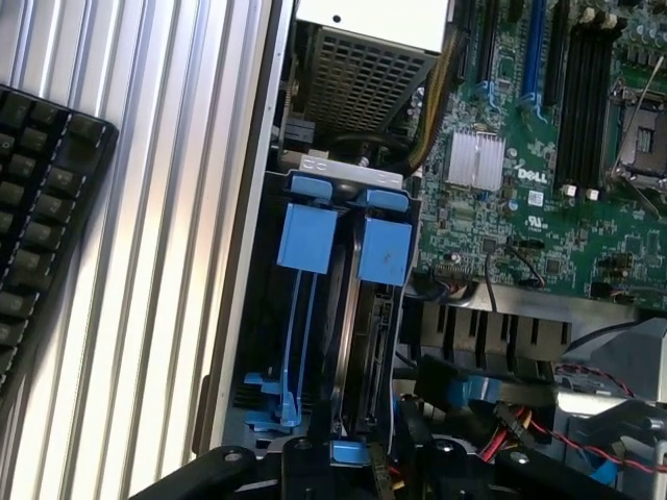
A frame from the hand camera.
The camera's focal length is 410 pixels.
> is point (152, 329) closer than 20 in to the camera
yes
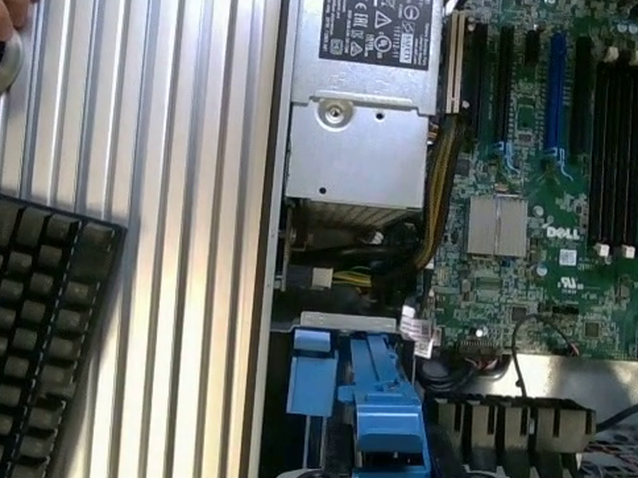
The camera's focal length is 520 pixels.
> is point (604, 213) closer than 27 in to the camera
yes
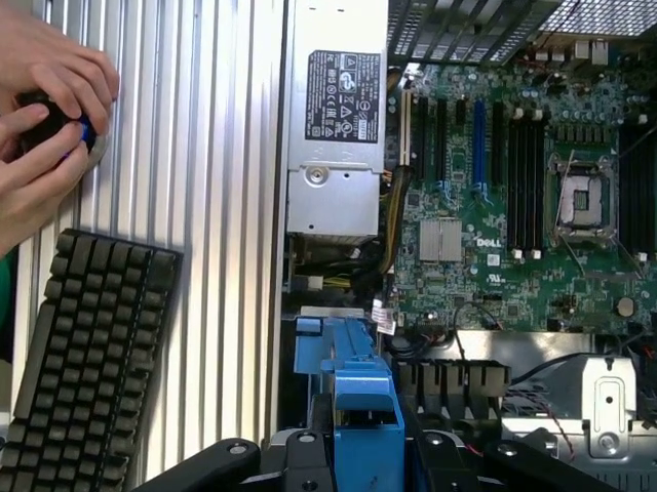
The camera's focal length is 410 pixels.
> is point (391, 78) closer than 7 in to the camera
no
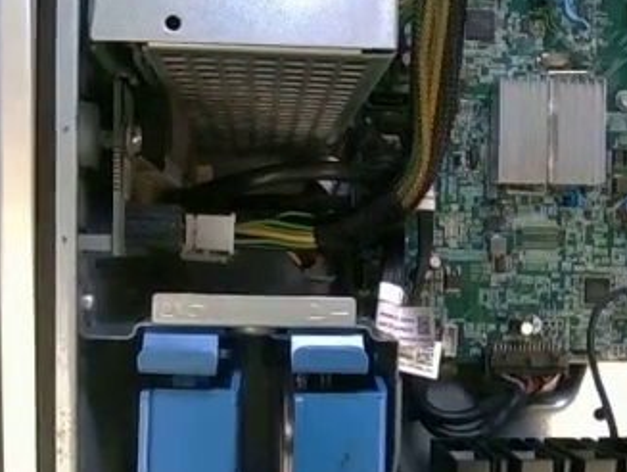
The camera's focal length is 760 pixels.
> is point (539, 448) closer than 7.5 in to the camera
no
